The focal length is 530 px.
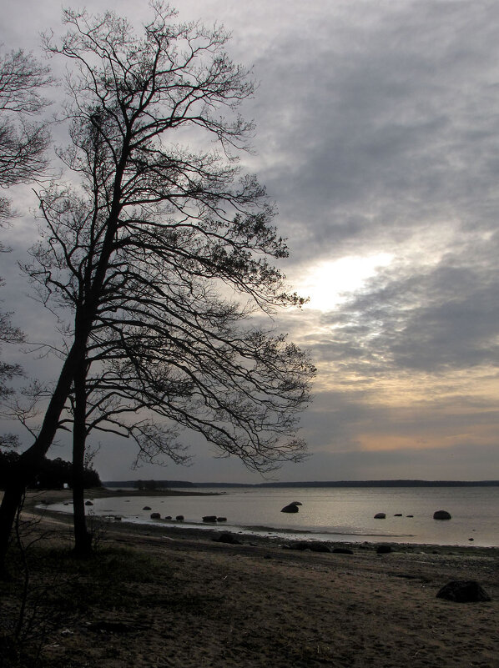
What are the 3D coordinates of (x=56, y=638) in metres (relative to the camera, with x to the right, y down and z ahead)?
(-2.15, 3.40, 5.88)

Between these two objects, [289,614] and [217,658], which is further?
[289,614]

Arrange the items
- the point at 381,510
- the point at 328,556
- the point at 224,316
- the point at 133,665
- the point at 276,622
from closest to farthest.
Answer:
the point at 133,665
the point at 276,622
the point at 224,316
the point at 328,556
the point at 381,510

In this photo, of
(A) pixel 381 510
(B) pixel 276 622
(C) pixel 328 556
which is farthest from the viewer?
(A) pixel 381 510

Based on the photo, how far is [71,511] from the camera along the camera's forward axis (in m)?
52.4

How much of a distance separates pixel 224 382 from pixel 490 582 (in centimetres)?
1159

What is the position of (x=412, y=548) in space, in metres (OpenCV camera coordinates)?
(9.21, 12.11, 29.78)

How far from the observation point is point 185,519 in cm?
5228

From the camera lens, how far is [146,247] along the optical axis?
371 inches

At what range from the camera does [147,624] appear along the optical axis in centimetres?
701

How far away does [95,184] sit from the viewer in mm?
10656

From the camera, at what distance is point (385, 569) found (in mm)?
16844

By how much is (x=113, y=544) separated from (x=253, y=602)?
8033 mm

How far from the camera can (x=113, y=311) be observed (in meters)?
9.79

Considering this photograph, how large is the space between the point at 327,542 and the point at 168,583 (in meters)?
23.4

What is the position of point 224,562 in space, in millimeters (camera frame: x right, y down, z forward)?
(-675, 6271, 14469)

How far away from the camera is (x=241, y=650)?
6.45 m

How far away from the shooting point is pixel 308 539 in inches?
1303

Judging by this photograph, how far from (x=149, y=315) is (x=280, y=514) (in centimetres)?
5982

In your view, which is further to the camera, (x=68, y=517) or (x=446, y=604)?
(x=68, y=517)

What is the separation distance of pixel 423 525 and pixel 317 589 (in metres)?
44.1

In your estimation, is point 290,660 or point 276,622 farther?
point 276,622

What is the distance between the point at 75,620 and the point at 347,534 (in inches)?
1421
